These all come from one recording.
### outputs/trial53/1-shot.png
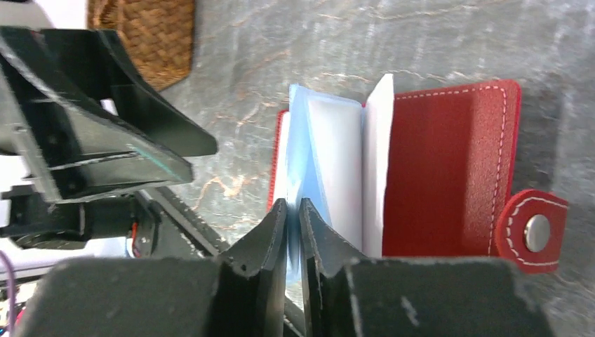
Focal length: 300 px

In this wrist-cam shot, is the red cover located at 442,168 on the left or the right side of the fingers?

right

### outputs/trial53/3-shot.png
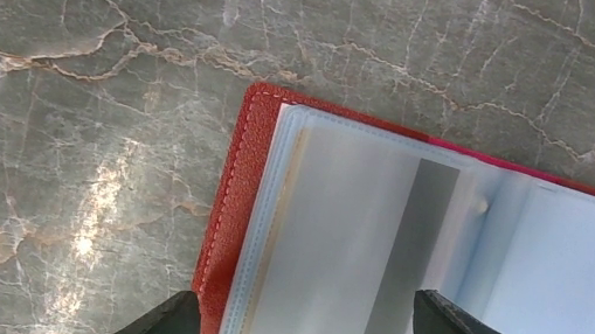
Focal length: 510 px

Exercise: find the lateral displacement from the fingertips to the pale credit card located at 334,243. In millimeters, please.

right by 8 millimeters

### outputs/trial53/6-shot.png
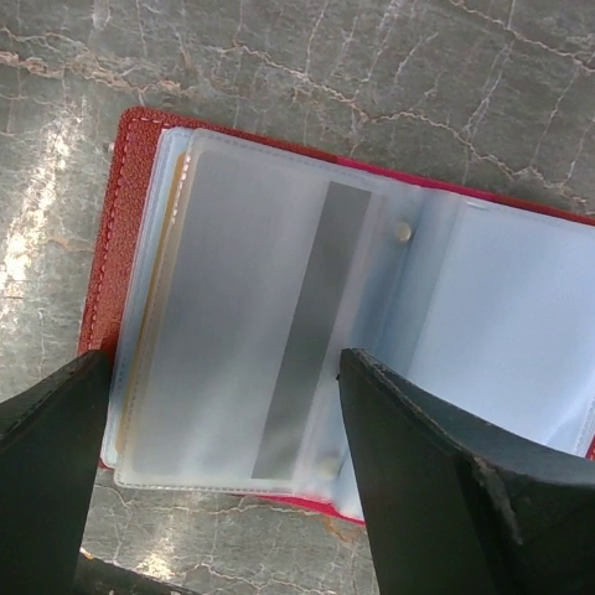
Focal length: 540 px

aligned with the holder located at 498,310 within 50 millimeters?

no

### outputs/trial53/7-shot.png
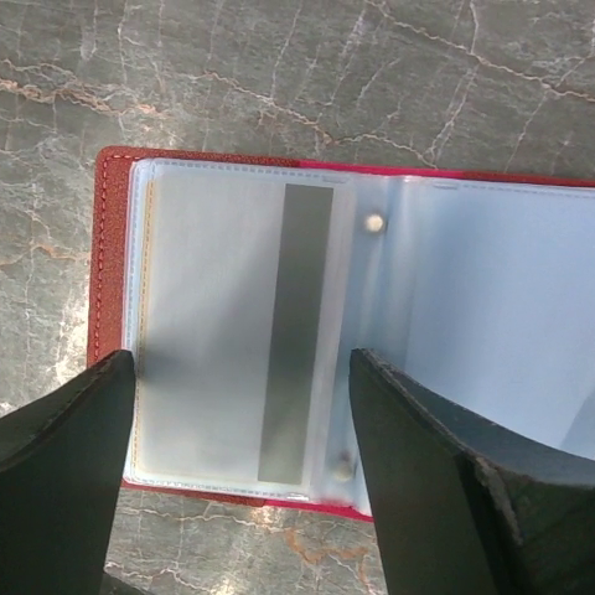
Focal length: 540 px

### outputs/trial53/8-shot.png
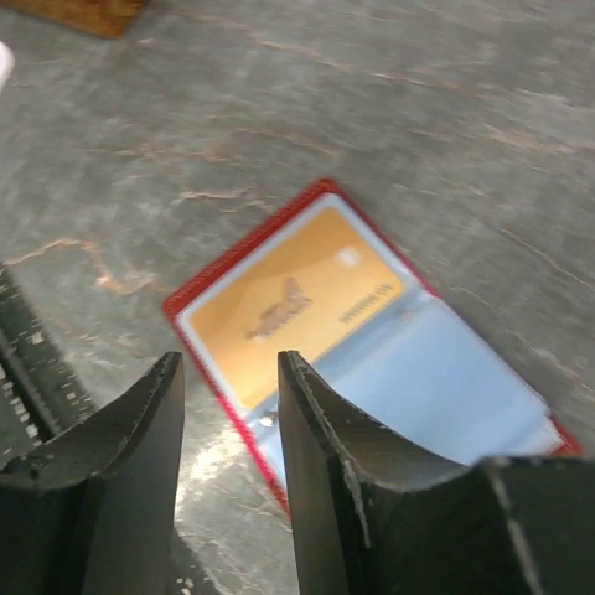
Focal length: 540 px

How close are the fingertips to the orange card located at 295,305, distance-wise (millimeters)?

93 millimeters

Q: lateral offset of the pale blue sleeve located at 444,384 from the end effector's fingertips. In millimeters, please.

right by 81 millimeters

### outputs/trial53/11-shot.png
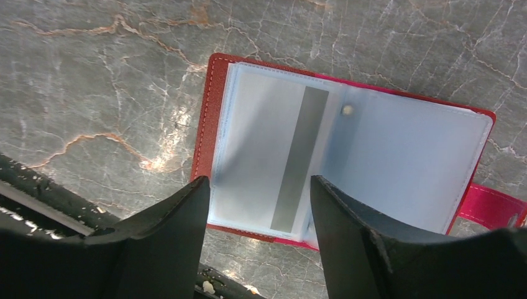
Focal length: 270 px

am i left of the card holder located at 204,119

no

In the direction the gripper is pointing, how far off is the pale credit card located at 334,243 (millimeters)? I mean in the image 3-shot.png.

18 millimeters

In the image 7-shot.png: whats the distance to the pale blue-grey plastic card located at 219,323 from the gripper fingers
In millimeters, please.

13 millimeters

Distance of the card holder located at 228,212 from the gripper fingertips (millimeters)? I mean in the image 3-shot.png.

37 millimeters

